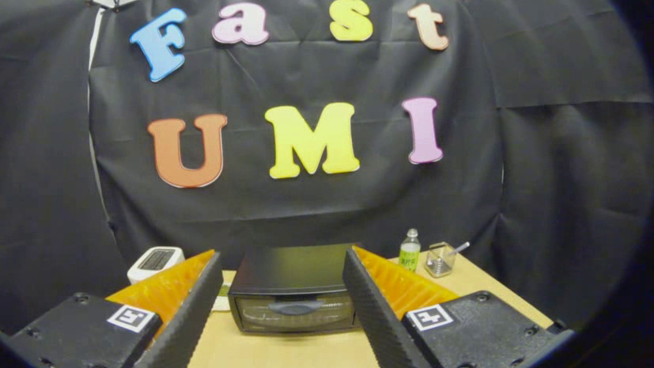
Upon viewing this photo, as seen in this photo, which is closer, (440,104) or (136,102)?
(136,102)

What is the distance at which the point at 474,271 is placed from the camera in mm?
726

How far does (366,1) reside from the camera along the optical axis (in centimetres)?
94.6

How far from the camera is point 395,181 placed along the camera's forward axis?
3.296 ft

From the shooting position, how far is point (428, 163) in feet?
3.415

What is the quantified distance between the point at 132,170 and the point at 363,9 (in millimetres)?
1353

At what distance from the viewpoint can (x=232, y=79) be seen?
86.7 centimetres

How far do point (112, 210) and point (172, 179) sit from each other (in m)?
0.350

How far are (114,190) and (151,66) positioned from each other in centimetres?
64.1

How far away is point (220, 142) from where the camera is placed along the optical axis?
87.7 centimetres

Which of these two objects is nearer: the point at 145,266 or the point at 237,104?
the point at 145,266

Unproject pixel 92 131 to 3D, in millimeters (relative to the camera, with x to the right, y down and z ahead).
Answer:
(-981, -221, 713)

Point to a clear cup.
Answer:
(440, 258)

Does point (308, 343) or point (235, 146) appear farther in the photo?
point (235, 146)

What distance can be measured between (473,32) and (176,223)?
190.1 cm

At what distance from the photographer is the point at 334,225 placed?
0.981m

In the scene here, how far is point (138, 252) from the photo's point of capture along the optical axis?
0.829 metres

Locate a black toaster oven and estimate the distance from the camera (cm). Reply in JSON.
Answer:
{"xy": [291, 290], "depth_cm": 48.8}

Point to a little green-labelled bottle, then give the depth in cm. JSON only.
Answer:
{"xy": [410, 251], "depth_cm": 70.7}

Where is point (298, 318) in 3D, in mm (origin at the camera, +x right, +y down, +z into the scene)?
(-49, 356, 503)
